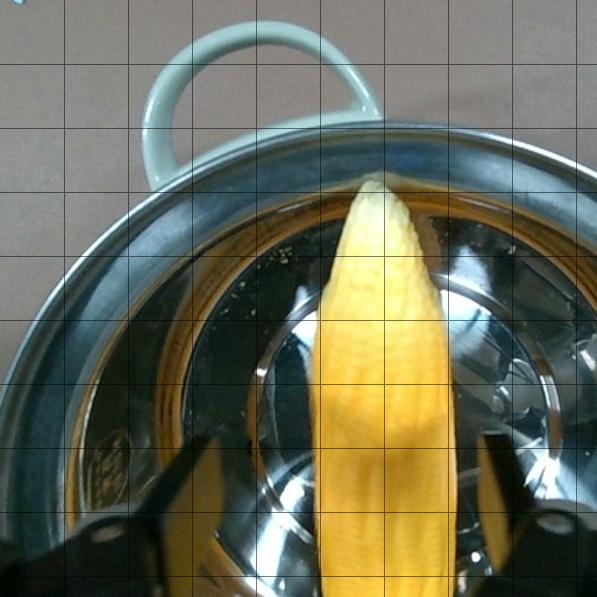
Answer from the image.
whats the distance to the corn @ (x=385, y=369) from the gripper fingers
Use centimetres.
2.4

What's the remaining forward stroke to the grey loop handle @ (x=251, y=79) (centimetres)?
14.5

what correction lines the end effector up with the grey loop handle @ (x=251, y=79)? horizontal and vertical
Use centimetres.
left by 5.4 and up by 11.3

